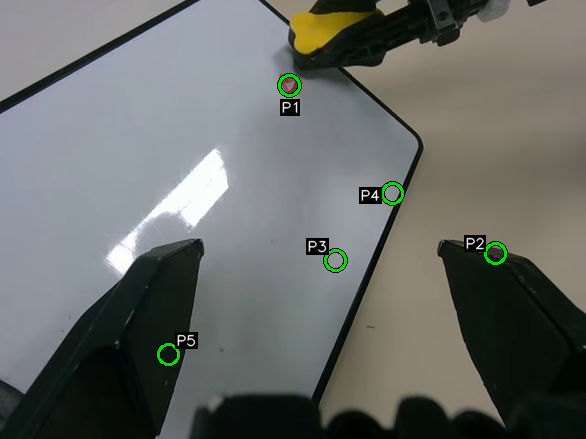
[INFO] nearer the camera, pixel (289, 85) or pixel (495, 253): pixel (495, 253)
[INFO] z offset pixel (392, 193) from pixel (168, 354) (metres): 0.163
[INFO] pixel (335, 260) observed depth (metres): 0.203
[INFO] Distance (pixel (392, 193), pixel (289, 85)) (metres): 0.096
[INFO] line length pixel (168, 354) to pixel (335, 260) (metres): 0.138
